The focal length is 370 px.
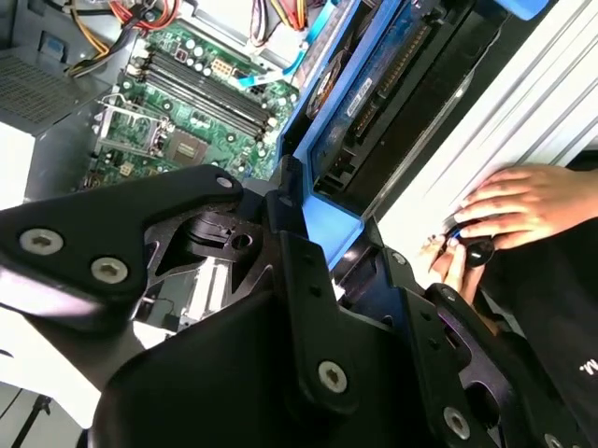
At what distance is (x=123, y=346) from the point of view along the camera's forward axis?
2.67 inches

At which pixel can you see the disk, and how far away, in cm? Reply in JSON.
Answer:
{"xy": [369, 78], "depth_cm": 13.0}

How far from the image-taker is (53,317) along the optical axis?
6.4cm

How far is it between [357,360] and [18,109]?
1.065 ft

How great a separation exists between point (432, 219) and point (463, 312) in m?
0.42

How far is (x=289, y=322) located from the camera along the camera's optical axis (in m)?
0.07

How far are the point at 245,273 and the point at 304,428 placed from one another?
0.06 metres

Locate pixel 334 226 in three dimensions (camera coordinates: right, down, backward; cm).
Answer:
(1.3, 0.2, -13.3)

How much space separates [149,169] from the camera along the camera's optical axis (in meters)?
0.43

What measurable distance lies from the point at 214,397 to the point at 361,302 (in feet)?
0.23

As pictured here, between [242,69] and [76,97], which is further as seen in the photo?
[242,69]

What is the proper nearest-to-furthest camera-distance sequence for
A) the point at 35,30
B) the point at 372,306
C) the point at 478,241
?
the point at 372,306, the point at 35,30, the point at 478,241

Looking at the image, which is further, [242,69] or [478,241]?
[478,241]

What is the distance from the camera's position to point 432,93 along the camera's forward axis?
0.405ft

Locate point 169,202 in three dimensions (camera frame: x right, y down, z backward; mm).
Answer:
(-31, -5, -90)

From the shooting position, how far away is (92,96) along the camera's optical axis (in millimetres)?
354

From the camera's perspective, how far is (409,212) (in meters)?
0.50

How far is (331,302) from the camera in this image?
0.08 metres
